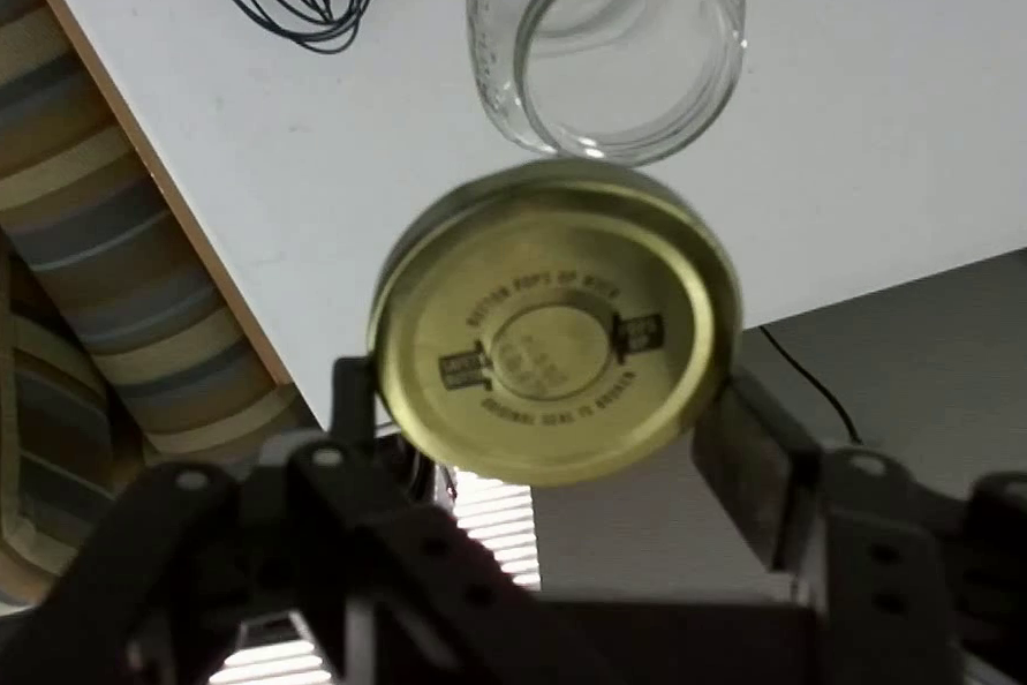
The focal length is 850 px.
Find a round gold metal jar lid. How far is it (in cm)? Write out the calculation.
Pixel: (558, 305)
Edges: (503, 171), (604, 474)
Apparent span = sqrt((604 - 503)^2 + (474 - 171)^2) = 319 px
Physical span: about 6.0 cm
Depth = focal length * physical span / apparent span = 850 * 6.0 / 319 = 16.0 cm
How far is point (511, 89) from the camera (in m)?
0.243
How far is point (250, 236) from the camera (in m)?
0.456
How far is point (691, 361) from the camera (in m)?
0.152
